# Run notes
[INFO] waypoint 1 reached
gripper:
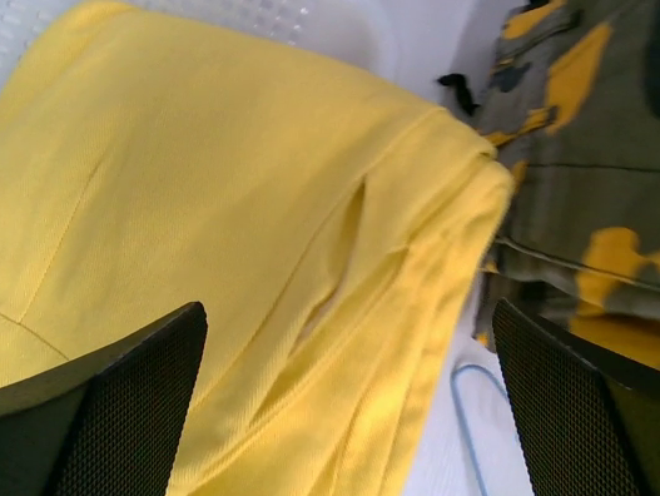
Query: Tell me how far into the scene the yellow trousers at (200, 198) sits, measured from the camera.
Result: 8.8 inches
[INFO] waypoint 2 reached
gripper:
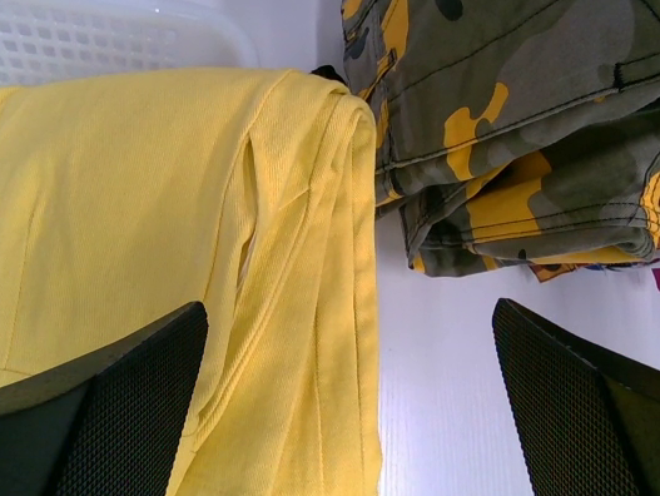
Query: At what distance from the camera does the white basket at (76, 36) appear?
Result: 11.5 inches
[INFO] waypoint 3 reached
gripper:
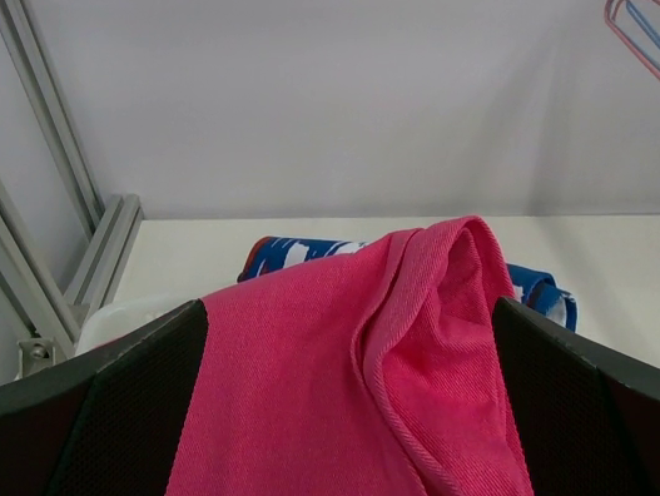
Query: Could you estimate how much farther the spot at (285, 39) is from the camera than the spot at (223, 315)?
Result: 12.0 inches
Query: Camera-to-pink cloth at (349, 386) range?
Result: 10.1 inches
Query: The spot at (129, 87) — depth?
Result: 25.6 inches
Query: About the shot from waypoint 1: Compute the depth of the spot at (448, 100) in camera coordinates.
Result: 14.9 inches
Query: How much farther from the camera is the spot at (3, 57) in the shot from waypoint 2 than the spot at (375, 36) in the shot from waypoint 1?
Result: 1.9 inches
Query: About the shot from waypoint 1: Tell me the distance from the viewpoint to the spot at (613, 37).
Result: 9.1 inches
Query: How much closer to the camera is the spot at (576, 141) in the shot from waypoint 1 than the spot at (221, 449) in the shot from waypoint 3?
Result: 1.7 inches
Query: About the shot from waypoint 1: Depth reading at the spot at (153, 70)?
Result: 9.6 inches
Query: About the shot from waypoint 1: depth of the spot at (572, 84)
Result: 9.7 inches
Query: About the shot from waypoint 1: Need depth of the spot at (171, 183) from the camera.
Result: 9.0 inches
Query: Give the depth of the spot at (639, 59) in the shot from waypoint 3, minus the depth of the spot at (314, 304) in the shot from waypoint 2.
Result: 14.4 inches
